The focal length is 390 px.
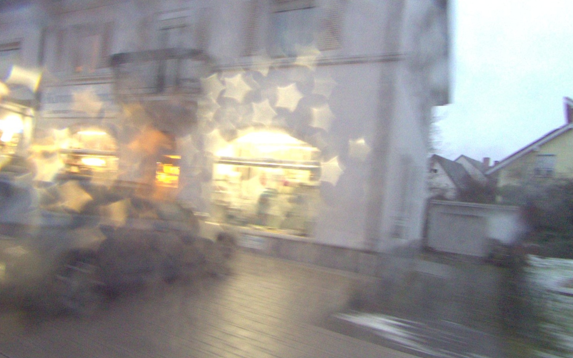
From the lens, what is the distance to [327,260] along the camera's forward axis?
8816mm

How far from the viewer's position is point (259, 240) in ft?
31.3

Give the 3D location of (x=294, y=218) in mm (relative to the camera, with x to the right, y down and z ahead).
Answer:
(210, 1033, 10582)

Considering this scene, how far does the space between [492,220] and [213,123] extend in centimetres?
1712

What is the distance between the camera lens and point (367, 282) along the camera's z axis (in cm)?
782

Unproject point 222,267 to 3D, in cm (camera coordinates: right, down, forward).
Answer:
(-113, 151, 675)

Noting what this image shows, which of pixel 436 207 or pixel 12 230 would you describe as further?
pixel 436 207

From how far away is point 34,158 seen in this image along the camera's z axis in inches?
522

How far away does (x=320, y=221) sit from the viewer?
9105mm

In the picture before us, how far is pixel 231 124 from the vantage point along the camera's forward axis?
10.3m

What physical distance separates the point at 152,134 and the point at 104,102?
223 centimetres

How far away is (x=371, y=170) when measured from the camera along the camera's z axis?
8.77 meters

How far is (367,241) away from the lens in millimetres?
8654

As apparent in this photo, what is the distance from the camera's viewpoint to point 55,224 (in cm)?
379

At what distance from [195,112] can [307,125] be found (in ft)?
10.3

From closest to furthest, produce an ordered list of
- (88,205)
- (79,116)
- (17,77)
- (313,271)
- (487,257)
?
(88,205)
(313,271)
(79,116)
(17,77)
(487,257)

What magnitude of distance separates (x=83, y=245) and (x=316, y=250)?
5799 millimetres

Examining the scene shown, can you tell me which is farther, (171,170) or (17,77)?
(17,77)

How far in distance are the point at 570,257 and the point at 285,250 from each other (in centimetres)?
1689

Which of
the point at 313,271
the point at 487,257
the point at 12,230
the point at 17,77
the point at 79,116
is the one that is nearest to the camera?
the point at 12,230

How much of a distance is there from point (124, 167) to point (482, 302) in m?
10.6

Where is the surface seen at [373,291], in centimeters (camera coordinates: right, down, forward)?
(162, 202, 726)

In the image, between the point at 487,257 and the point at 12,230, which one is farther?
the point at 487,257
